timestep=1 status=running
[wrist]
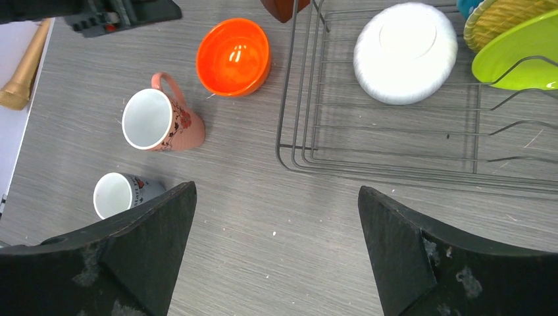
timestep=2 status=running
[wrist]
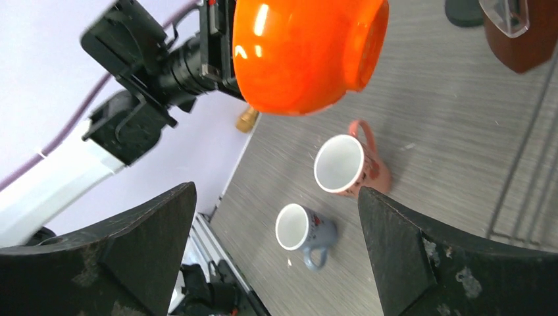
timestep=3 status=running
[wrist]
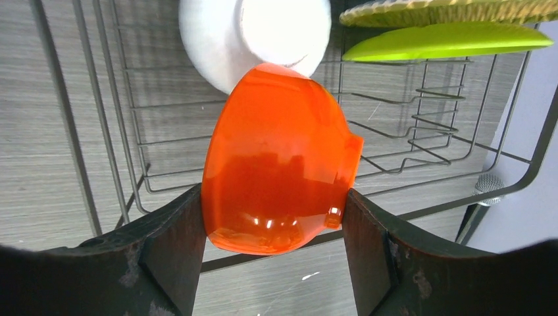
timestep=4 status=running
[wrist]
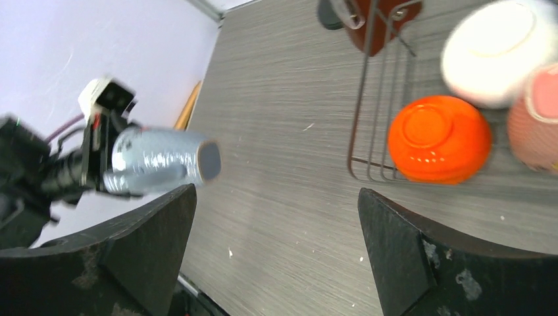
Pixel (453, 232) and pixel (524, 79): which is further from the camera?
Pixel (524, 79).
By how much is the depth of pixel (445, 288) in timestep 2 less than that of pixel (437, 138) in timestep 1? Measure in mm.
286 mm.
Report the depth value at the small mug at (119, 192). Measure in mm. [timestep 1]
402 mm.
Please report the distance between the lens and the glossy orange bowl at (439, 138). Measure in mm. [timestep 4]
293 mm.
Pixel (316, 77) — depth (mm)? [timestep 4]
538 mm.
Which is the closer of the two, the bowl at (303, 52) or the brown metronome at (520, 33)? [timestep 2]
The bowl.
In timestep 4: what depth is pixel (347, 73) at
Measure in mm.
493 mm.
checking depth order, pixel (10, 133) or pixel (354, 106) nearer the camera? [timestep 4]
Pixel (10, 133).
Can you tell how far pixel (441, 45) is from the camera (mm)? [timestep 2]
438 mm.
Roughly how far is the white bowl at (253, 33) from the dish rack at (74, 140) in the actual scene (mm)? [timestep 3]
182 mm.
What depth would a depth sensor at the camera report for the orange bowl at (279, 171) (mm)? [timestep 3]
123 mm.
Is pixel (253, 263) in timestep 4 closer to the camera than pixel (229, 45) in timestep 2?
No.
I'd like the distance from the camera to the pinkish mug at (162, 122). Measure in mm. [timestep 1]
394 mm.
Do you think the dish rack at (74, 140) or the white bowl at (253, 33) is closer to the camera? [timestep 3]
The white bowl.
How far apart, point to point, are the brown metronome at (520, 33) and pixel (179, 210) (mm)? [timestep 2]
385 mm.
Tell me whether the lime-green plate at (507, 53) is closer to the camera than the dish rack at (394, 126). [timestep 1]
Yes.
